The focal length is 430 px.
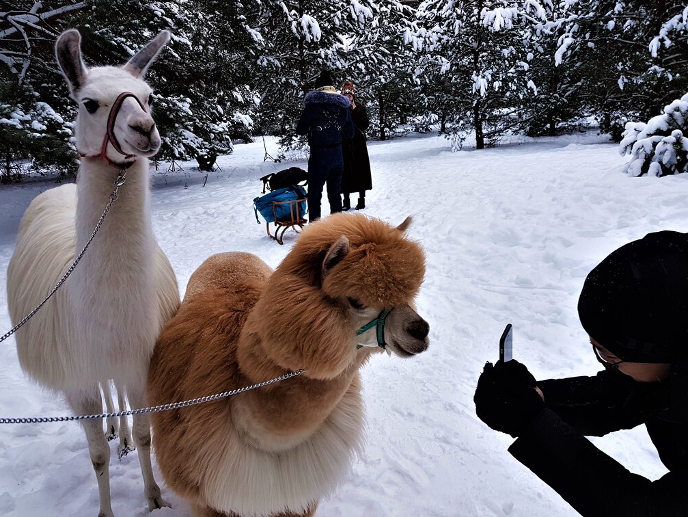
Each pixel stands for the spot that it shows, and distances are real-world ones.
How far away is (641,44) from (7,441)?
13.5 meters

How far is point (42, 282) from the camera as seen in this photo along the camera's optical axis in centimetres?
229

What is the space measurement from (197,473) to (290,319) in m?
0.87

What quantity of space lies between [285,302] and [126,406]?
2.44m

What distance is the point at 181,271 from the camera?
564cm

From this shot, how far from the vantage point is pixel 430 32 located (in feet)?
44.4

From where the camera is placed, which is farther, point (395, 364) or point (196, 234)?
point (196, 234)

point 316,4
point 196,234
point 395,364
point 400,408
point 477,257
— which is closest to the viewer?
point 400,408

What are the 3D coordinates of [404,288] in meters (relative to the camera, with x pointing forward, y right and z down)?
(1.42, 0.20, 0.10)

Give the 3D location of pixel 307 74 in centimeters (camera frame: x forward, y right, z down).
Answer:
(1399, -118, -601)

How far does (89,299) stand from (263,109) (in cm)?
1404

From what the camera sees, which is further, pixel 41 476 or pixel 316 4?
pixel 316 4

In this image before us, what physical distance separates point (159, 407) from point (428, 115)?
1858cm

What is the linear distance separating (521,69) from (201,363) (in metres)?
13.9

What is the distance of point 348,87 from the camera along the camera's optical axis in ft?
24.7

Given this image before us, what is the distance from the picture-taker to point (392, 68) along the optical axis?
16211 mm

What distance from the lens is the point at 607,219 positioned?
5141 millimetres

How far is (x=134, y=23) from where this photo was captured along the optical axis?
9.25 metres

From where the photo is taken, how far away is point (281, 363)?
1.46m

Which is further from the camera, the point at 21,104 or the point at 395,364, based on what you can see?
the point at 21,104

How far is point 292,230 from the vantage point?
725 centimetres

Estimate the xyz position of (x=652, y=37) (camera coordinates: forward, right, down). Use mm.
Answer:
(9872, 7198, -5131)

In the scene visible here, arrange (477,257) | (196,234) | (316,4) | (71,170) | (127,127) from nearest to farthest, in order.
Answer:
(127,127)
(477,257)
(196,234)
(71,170)
(316,4)
